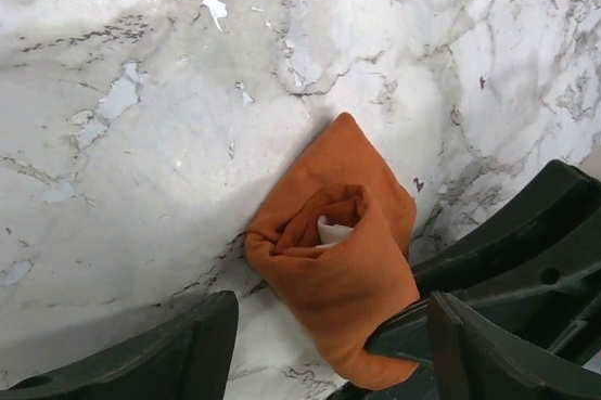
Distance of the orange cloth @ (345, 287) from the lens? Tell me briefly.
The scene depth at the orange cloth is 15.9 cm.

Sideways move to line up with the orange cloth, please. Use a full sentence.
The arm's lateral step to align the jaws with the orange cloth is 0.5 cm right.

